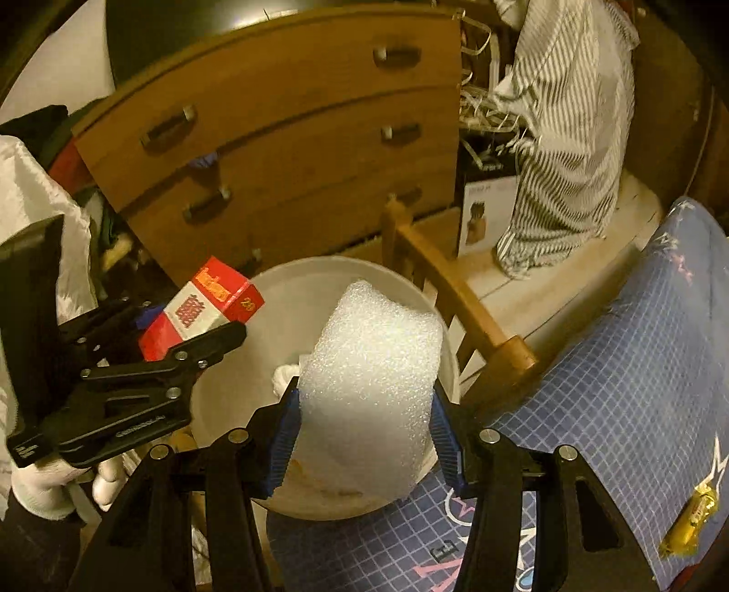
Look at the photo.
Between the white bin at pixel (346,273) and the spot at (511,208), which is further from where the shot was taken? spot at (511,208)
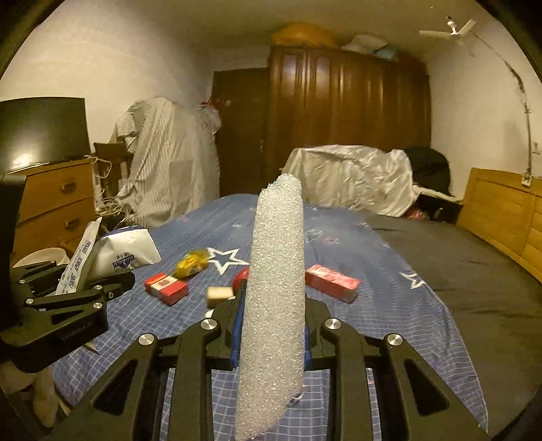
Between the yellow wrapper at pixel (191,265) and the red cigarette box at pixel (166,288), which is further from where the shot was taken? yellow wrapper
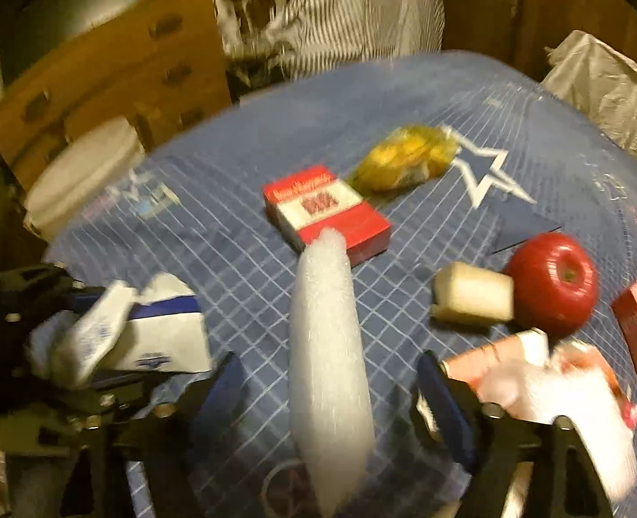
Between the spot at (371,95) and the spot at (209,250), which is further from where the shot was taken? spot at (371,95)
